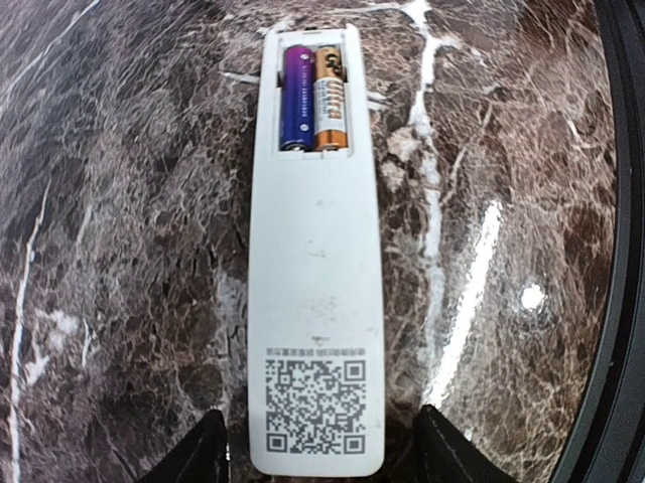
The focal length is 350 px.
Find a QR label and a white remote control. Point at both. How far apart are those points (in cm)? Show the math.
QR label: at (316, 397), depth ≈ 8.0 cm
White remote control: at (316, 361), depth ≈ 8.2 cm
Offset in the image plane ≈ 0.9 cm
Depth offset = 8.2 − 8.0 = 0.2 cm
Distance = √(offset in the image plane² + depth offset²) = √(0.9² + 0.2²) = 0.9 cm
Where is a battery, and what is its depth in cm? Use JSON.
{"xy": [296, 123], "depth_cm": 10.3}
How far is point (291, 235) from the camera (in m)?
0.092
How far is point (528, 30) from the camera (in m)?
0.134
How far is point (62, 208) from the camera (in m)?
0.125
